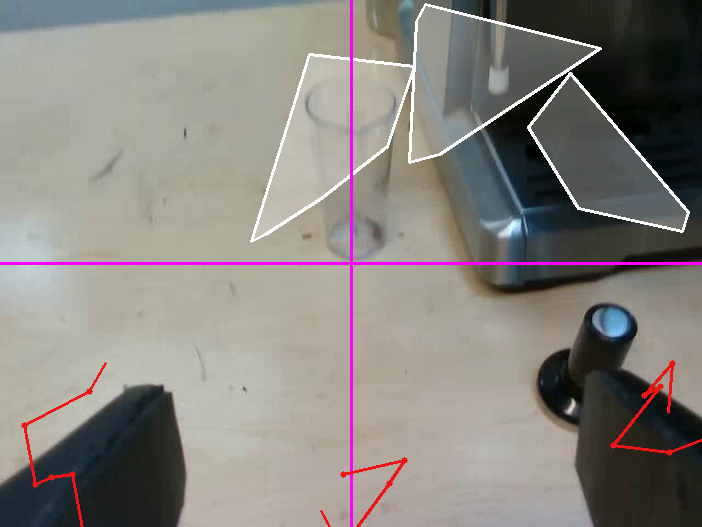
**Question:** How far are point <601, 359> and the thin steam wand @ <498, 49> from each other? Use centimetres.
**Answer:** 20.9 cm

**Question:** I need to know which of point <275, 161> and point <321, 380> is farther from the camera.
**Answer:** point <275, 161>

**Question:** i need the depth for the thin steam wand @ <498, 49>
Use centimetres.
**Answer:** 42.2 cm

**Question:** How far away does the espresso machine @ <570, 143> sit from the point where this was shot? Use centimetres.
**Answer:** 44.1 cm

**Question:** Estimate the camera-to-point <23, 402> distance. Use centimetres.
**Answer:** 37.8 cm

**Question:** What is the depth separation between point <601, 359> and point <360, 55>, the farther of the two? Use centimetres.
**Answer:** 29.7 cm

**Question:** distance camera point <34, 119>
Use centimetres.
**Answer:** 56.6 cm

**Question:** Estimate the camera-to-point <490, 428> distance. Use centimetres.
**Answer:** 35.9 cm

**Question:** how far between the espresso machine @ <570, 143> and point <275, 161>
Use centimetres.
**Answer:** 21.9 cm

